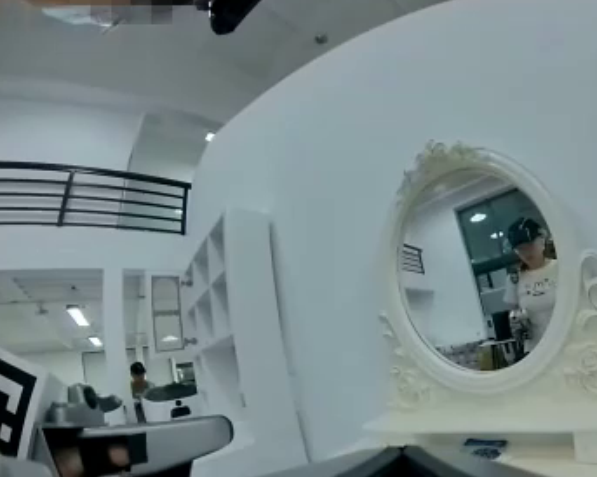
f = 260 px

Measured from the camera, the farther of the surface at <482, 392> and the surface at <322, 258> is the surface at <322, 258>.
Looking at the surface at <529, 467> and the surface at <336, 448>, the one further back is the surface at <336, 448>.
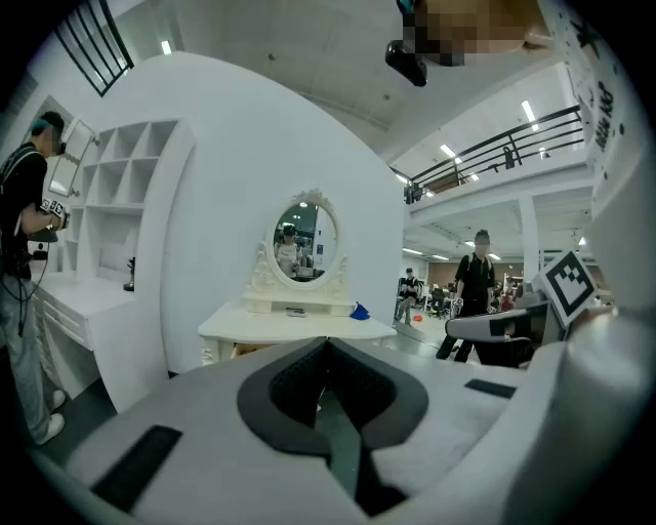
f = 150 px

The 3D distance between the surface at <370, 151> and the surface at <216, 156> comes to 132.0 cm.
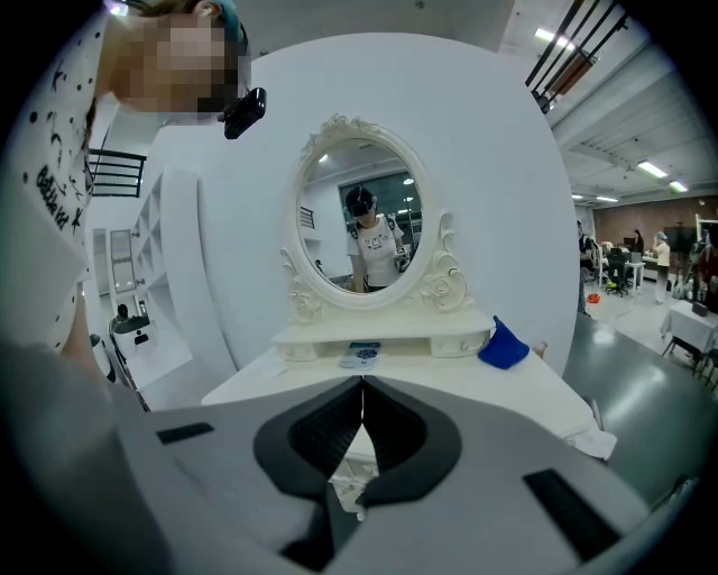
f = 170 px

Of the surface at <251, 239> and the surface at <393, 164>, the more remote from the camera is the surface at <251, 239>.
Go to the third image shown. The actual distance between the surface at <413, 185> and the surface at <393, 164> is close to 10.3 cm.
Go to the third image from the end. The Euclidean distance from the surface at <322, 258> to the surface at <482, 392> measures 80.1 cm.
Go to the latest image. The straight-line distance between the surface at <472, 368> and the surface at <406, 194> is 55.2 cm.
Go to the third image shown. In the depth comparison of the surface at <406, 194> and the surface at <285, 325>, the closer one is the surface at <406, 194>.
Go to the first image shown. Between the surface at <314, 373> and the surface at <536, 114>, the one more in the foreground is the surface at <536, 114>.
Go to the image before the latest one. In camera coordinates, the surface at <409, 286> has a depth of 391.1 cm.
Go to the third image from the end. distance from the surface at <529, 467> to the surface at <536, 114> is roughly 85.8 cm
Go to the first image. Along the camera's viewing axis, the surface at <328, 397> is 97.0 cm out.
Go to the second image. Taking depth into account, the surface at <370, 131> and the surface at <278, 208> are 564.7 cm apart.
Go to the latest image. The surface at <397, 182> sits 50.2 cm from the camera.
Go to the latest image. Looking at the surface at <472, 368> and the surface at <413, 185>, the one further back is the surface at <413, 185>.
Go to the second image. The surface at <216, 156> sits 85.0 cm from the camera.
